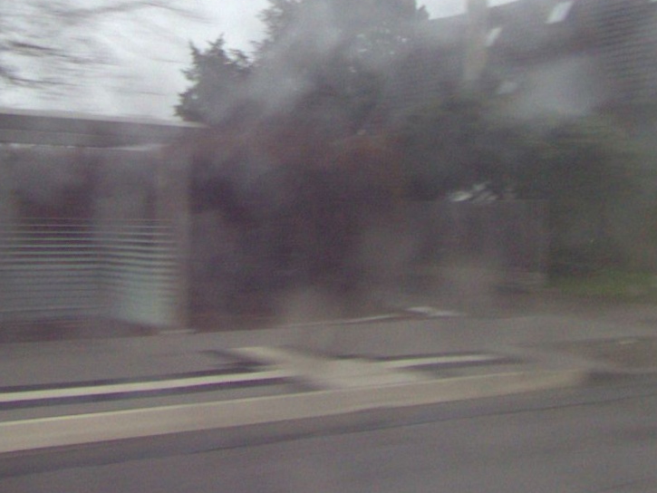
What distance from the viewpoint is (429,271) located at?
2233cm

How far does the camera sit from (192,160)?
1271 centimetres

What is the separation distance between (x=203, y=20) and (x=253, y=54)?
1293 inches

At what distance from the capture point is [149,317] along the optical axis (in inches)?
383

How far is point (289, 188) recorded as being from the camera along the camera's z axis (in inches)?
553

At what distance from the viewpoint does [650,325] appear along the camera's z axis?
13699 mm

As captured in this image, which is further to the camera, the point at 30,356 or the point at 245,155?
the point at 245,155

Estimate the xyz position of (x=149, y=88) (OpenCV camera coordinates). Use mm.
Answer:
(-2422, -2053, 11799)

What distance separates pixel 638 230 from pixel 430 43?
48.1 ft

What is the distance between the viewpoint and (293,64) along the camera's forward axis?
4651 centimetres

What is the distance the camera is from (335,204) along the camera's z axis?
15.7m

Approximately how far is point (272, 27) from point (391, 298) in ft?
121

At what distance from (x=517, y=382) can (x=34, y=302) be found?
5073 millimetres

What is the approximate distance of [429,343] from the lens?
10.5 meters

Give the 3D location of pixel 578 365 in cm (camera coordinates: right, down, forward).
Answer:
(251, 116, 983)

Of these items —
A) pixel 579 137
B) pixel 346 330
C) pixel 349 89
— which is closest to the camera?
pixel 346 330

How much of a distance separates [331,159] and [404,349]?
5700 mm

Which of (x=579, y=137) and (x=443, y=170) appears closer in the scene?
(x=579, y=137)

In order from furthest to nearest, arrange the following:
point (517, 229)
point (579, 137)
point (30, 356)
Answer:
1. point (517, 229)
2. point (579, 137)
3. point (30, 356)

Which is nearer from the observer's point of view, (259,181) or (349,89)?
(259,181)

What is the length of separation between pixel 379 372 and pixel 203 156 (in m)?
5.43

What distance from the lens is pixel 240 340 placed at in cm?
1044

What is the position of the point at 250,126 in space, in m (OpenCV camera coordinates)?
(-1.20, -1.76, 13.60)
